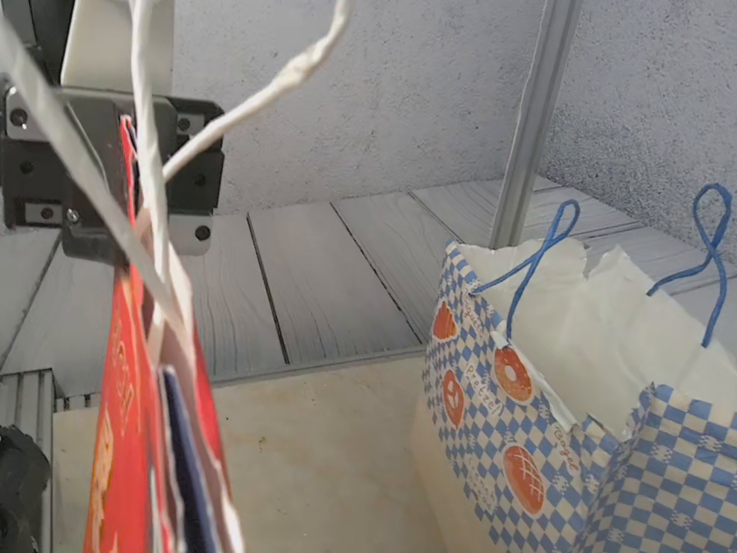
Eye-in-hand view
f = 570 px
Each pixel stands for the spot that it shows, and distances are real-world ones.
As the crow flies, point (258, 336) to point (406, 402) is 22.2 cm.
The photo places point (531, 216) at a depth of 93.5 cm.
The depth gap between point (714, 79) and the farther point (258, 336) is 12.3 cm.
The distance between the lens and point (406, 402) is 79.9 cm.
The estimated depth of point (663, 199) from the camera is 78.8 cm.
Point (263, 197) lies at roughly 75.7 cm from the camera.
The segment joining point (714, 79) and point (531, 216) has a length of 27.3 cm.
